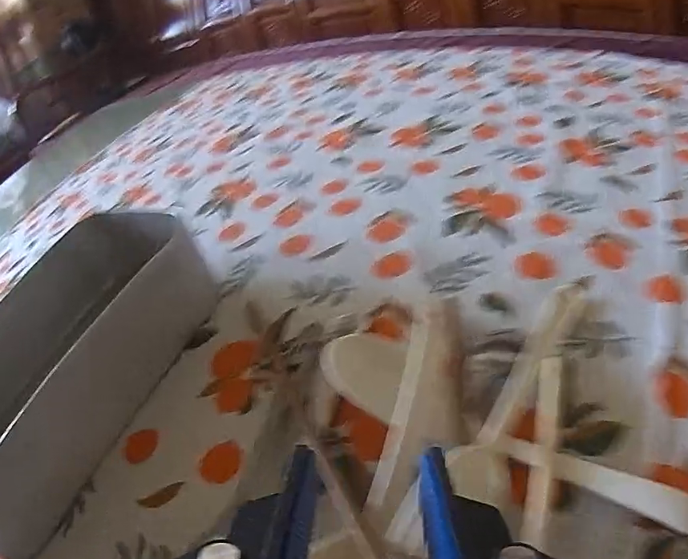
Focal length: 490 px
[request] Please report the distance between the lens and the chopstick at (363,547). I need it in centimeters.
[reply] ~13.9cm
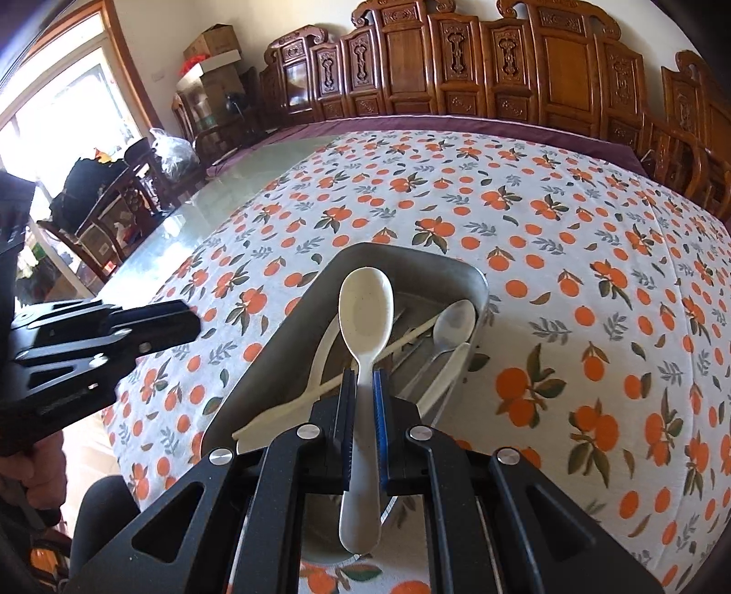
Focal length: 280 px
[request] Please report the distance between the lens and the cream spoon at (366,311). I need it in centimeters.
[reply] ~15.4cm
